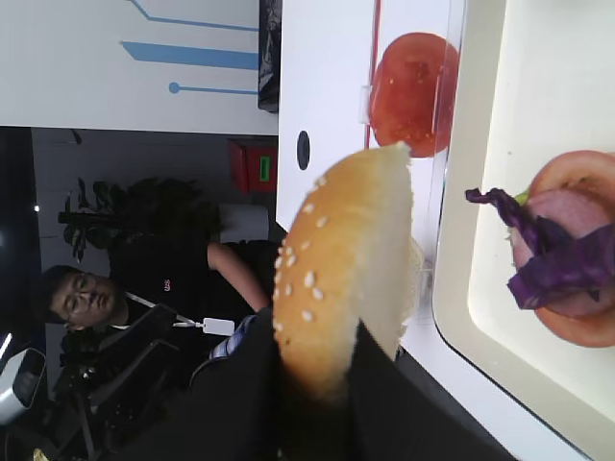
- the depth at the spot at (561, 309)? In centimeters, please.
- ~22 cm
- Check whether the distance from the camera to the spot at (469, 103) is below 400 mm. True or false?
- true
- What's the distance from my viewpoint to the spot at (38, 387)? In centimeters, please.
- ~42 cm
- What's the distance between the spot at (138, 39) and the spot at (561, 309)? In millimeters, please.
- ~1471 mm
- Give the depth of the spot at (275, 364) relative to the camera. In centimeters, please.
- ~10 cm
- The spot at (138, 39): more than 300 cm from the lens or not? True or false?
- false
